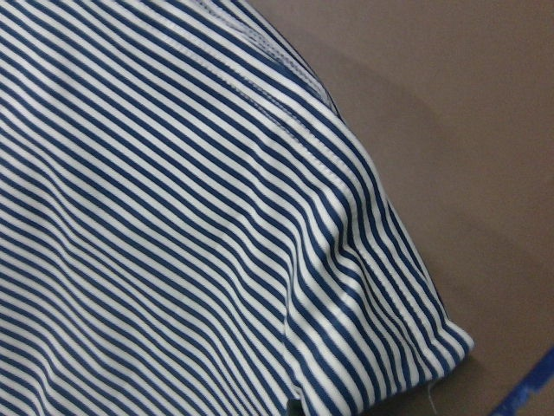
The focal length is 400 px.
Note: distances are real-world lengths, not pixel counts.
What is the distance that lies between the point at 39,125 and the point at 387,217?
0.180 m

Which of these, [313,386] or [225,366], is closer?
[313,386]

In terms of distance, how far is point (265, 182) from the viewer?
0.616 ft

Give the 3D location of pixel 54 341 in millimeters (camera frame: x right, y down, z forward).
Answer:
(-123, 74, 220)

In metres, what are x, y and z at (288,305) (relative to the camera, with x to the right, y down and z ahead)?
(0.005, 0.044, 0.178)

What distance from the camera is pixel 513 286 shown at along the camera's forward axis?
18.9 cm

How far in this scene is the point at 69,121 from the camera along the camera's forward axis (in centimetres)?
20.4

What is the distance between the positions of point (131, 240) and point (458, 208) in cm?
16.2

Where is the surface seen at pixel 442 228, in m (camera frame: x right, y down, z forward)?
(0.078, 0.010, 0.189)

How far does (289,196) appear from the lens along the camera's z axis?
0.185 meters

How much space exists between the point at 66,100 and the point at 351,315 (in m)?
0.174

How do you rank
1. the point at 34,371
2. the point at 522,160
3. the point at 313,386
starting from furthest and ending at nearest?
1. the point at 34,371
2. the point at 522,160
3. the point at 313,386

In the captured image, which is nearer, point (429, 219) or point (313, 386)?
point (313, 386)

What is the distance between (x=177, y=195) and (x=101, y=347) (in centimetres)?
9.4

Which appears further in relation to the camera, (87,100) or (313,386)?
(87,100)

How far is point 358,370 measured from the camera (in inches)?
6.47

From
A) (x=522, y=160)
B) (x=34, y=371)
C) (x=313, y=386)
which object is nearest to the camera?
(x=313, y=386)

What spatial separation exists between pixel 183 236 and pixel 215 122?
5.9 centimetres

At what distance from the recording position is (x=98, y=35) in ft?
0.655

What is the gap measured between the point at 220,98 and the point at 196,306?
0.105 metres

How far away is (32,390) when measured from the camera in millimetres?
220

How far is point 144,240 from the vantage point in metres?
0.204

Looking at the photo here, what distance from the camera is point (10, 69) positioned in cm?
20.7
